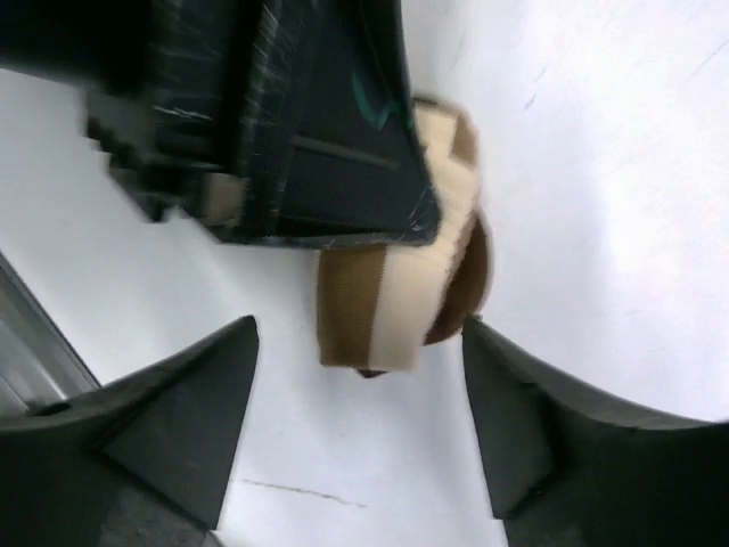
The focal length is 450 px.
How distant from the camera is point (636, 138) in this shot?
0.187 meters

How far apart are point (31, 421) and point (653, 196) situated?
22.7 centimetres

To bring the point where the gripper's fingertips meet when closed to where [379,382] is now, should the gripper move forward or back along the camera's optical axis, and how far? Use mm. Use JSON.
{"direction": "forward", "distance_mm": 73}

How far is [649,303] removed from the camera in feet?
0.722

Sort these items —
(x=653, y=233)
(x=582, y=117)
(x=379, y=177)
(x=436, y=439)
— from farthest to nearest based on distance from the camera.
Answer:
(x=436, y=439)
(x=653, y=233)
(x=582, y=117)
(x=379, y=177)

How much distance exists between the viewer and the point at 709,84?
18.2cm

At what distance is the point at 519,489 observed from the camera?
0.296 feet

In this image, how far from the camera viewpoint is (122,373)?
0.680ft

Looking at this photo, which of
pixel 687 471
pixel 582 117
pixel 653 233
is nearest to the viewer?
pixel 687 471

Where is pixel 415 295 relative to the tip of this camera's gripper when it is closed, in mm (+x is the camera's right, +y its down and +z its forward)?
(19, -10, 4)

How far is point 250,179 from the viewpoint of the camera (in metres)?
0.089

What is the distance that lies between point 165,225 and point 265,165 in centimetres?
11.2

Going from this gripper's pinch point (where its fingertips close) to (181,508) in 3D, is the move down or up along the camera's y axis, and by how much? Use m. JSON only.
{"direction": "down", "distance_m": 0.032}

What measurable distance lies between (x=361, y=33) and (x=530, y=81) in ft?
0.308

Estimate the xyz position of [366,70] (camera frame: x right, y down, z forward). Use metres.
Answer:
(-0.002, -0.051, 0.114)

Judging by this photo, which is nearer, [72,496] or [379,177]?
[72,496]

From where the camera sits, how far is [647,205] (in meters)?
0.200

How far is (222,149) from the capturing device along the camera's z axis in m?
0.086

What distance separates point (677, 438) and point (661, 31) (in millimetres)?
188

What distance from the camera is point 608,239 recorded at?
8.05 inches

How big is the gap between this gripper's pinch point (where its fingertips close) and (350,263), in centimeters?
2.1

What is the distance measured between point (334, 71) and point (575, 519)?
0.102 m

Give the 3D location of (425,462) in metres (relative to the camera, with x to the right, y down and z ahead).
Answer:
(0.028, 0.105, 0.245)

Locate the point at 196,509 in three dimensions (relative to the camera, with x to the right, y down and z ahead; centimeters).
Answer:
(-4.0, 5.4, 10.1)

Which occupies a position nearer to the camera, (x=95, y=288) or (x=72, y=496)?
(x=72, y=496)

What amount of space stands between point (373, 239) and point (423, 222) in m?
0.024
